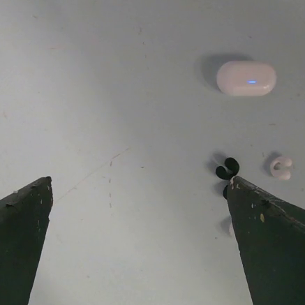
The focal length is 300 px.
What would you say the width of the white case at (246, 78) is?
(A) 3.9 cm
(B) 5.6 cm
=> (A)
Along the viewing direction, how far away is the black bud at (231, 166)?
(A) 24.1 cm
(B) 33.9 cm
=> (B)
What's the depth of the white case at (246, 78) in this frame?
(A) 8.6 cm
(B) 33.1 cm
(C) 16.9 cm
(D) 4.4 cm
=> (B)
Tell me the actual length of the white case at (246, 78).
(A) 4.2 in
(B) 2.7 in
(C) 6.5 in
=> (B)
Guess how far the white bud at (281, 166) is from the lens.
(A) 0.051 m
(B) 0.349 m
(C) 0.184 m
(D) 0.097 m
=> (B)
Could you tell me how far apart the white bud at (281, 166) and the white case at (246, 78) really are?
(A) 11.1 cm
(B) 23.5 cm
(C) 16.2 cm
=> (A)
